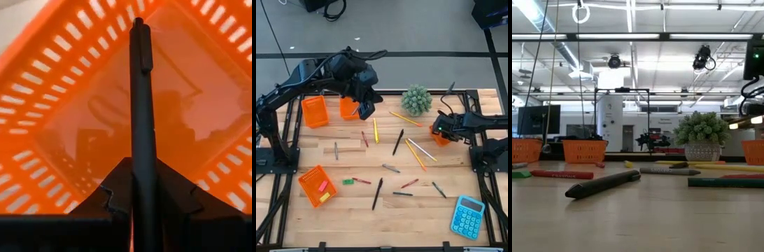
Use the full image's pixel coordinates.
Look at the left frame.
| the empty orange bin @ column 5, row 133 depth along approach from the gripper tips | 1.6 centimetres |
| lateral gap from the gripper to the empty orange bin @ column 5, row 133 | 7.2 centimetres left |
